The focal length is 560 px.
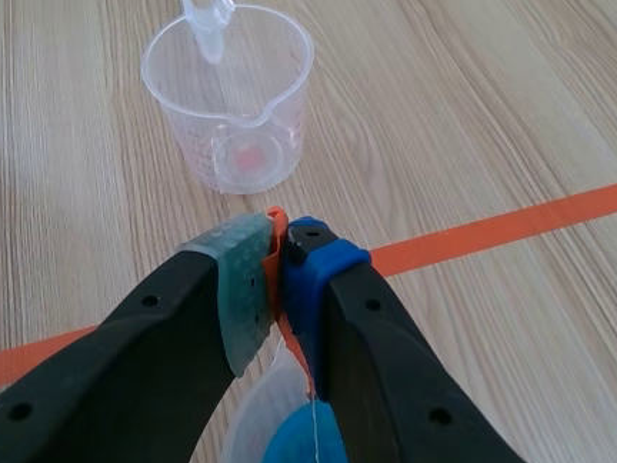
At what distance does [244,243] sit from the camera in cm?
11.1

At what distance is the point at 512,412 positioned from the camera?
0.938ft

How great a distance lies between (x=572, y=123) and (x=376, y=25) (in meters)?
0.170

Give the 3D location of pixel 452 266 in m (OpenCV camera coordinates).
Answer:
(0.086, 0.021, 0.331)

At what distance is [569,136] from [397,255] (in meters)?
0.154

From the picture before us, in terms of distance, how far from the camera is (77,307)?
328 mm

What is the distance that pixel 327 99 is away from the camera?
0.404m

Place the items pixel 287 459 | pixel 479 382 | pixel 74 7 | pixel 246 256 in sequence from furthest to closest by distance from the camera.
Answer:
1. pixel 74 7
2. pixel 479 382
3. pixel 287 459
4. pixel 246 256

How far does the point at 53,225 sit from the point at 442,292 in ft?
0.802

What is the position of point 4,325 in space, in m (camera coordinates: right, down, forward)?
(-0.173, 0.053, 0.324)

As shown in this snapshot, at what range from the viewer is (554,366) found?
297mm

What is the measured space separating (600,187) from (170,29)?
284 mm

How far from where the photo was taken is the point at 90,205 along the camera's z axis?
0.365m

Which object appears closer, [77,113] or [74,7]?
[77,113]

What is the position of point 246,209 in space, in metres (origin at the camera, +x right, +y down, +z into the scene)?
(-0.039, -0.014, 0.359)

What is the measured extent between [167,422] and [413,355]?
4.1 centimetres

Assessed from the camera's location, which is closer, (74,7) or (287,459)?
(287,459)

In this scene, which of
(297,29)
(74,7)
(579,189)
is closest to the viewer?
(297,29)

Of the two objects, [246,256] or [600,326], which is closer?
[246,256]

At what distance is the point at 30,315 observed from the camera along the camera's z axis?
12.87 inches

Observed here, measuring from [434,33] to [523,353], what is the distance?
10.27 inches

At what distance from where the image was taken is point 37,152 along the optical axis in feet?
1.277

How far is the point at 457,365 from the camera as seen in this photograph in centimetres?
30.0
